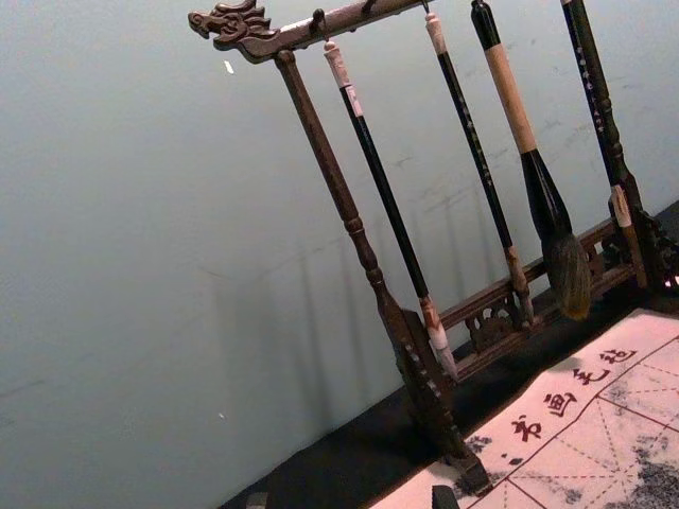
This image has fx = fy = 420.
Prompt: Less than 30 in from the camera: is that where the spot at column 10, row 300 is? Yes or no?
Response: yes

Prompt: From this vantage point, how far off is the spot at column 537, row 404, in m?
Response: approx. 0.253 m

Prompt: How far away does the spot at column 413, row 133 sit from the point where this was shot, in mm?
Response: approx. 393 mm

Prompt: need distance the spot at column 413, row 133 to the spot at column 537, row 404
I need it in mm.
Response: approx. 253 mm

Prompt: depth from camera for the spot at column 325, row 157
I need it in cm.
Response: approx. 22.5 cm

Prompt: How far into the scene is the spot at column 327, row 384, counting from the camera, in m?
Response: approx. 0.402 m

